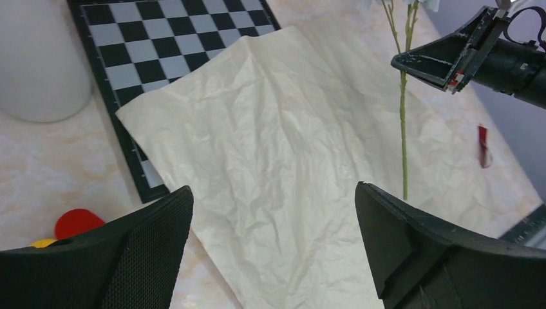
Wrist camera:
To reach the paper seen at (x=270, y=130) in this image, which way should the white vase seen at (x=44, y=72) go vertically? down
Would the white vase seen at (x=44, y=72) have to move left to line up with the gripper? no
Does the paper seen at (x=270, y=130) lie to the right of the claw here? no
